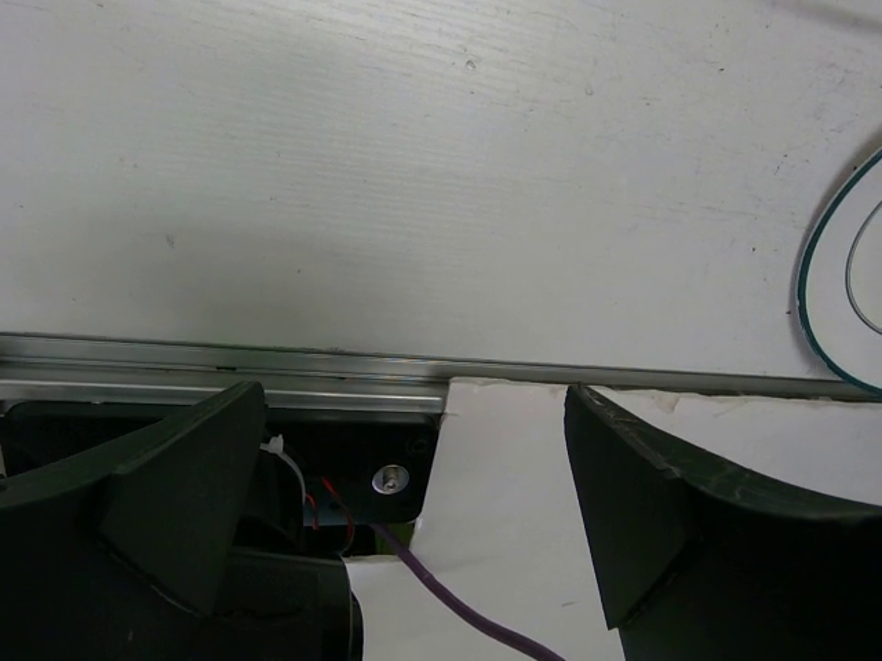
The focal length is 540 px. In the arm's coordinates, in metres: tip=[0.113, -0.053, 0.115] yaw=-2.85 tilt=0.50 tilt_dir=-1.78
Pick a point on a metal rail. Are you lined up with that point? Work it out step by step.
Metal rail: pixel (221, 361)
Spot straight below the gripper: (359, 270)
Error right in the picture ~ -0.067 m
Error up in the picture ~ -0.040 m
Picture right, in the arm's axes = (cos(yaw), sin(yaw)) = (cos(-2.85), sin(-2.85)) = (-0.958, -0.287)
Picture up, in the arm's axes = (-sin(yaw), cos(yaw)) = (0.287, -0.958)
Move = error right * picture right + error up * picture up = -0.067 * (-0.958, -0.287) + (-0.040) * (0.287, -0.958) = (0.053, 0.058) m
New position = tip + move = (0.113, -0.053) + (0.053, 0.058) = (0.166, 0.005) m
Distance to move = sqrt(0.053**2 + 0.058**2) = 0.079 m
Lined up (within 0.02 m)? 0.079 >= 0.02, so no
